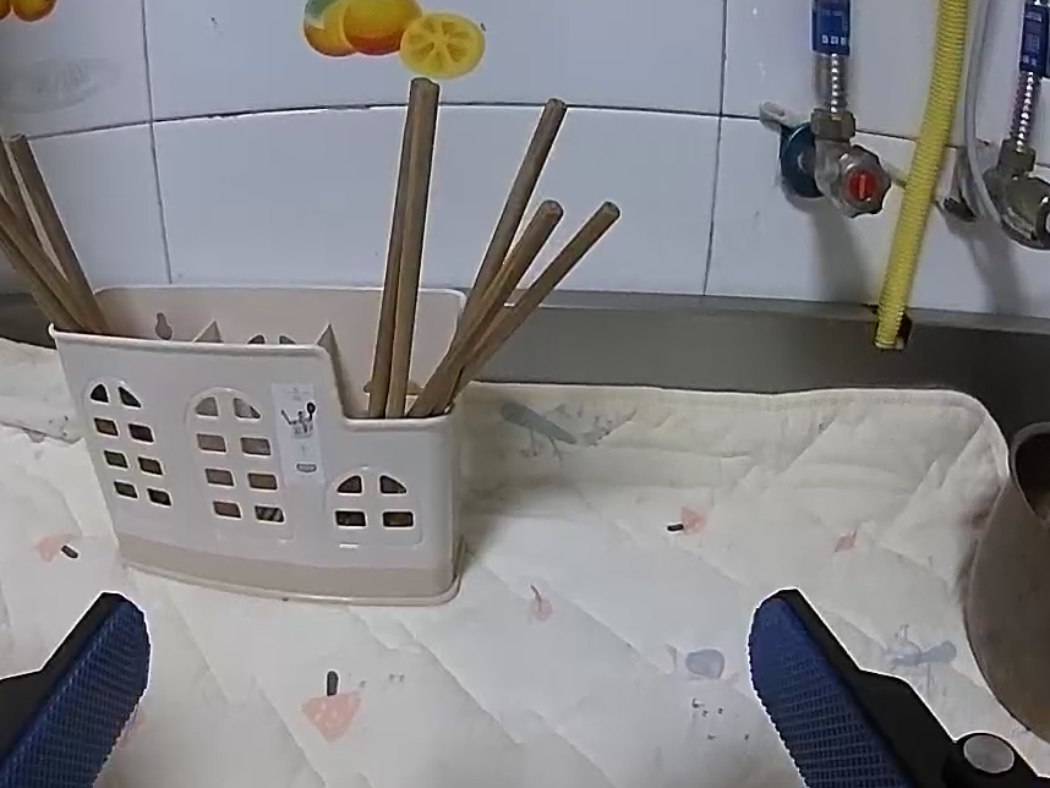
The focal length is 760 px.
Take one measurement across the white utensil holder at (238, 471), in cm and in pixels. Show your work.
Real size ≈ 15.4 cm
Opposite edges: (255, 288), (255, 591)
Apparent size = 591 - 288 = 303 px
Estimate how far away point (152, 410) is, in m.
0.332
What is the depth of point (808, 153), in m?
0.374
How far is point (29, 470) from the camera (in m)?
0.447
